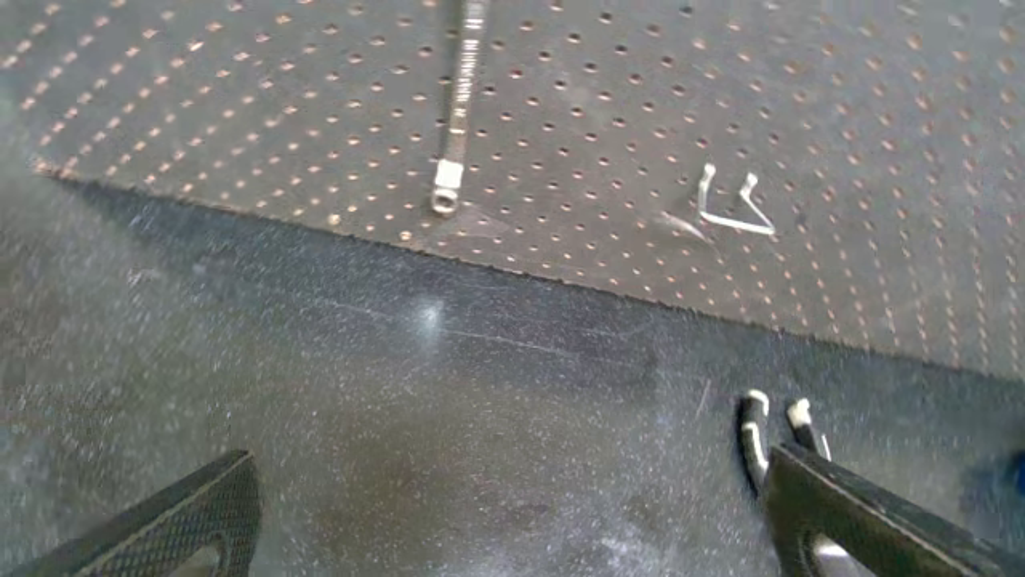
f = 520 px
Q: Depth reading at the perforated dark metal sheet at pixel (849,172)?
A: About 314mm from the camera.
